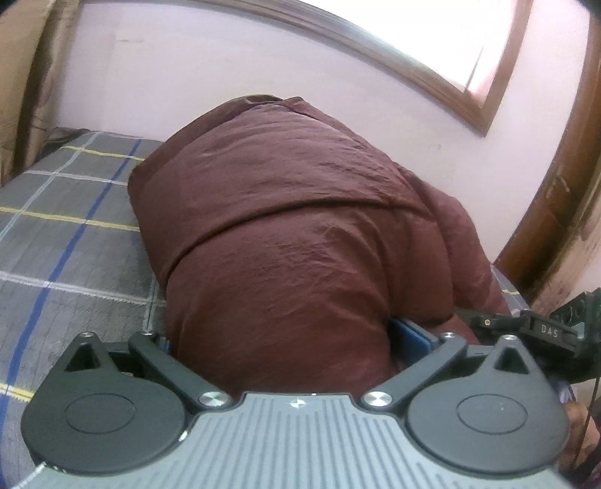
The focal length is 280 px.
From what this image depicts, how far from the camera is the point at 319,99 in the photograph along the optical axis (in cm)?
52.7

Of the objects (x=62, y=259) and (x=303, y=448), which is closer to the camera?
(x=303, y=448)

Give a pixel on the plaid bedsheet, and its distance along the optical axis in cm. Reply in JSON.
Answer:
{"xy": [75, 233], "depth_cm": 22.1}

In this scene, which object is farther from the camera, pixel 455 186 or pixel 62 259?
pixel 455 186

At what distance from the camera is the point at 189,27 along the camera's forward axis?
14.90 inches

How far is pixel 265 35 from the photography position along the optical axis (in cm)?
42.5

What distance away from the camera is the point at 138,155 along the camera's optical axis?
439mm

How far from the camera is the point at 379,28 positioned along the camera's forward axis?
0.46 m

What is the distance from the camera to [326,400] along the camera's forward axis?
0.06 m

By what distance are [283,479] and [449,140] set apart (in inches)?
31.18

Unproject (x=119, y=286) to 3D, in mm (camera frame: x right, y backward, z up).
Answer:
(-144, -196, -27)

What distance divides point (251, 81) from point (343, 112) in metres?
0.21

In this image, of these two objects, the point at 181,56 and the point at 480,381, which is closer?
the point at 480,381

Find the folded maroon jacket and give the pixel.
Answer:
[293, 226]

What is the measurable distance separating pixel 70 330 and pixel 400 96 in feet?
2.31

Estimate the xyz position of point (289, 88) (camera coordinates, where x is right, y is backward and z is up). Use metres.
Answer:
(-0.013, -0.504, 0.335)

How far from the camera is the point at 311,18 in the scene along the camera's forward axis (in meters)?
0.41

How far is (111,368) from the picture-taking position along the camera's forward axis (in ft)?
0.22

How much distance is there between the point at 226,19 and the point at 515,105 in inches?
32.27
